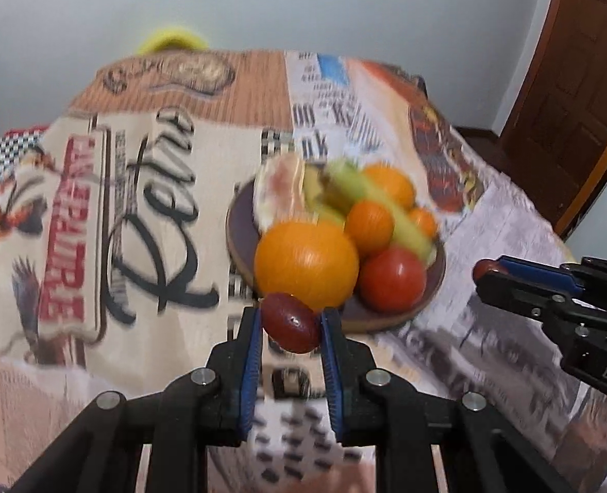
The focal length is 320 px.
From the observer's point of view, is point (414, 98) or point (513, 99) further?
point (513, 99)

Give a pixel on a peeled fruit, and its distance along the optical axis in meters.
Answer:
(280, 190), 0.263 meters

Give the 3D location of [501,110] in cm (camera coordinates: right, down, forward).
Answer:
(141.4, -94.6, 178.2)

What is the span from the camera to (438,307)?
245 millimetres

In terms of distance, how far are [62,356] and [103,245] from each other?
0.358 feet

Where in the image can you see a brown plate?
(238, 234)

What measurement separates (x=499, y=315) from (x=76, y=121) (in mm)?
525

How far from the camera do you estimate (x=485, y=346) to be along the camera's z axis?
0.743 feet

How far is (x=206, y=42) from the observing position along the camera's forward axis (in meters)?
1.010

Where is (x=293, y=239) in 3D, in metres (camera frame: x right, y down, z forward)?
(-0.006, -0.004, 0.186)

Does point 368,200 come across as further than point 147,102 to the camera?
No

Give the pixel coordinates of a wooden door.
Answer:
[591, 74]

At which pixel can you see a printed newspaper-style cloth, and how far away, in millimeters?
[128,234], 234 millimeters

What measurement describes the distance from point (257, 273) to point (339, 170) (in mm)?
101

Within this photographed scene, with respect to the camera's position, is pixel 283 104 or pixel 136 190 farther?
pixel 283 104

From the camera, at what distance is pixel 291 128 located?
1.311ft

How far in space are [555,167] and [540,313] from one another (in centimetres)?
209.7

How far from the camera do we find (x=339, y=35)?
115.5cm

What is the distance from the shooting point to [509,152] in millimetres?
1817

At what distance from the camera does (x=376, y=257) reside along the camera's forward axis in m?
0.215

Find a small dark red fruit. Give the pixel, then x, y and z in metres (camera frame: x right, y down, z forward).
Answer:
(291, 322), at (-0.004, 0.028, 0.114)

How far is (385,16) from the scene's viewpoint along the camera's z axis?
112.6 centimetres

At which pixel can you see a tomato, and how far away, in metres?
(391, 279), 0.207 metres
